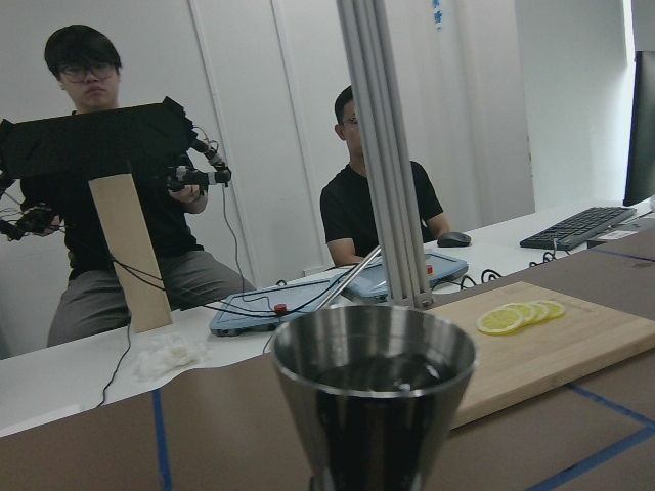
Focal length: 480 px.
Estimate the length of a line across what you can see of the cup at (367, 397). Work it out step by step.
Real size ~ 4.4 cm
Edges: (286, 397), (462, 397)
Size in the image = 462 - 286 = 176 px
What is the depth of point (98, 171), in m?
1.117
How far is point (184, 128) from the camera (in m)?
1.170
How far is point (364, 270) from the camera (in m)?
1.282
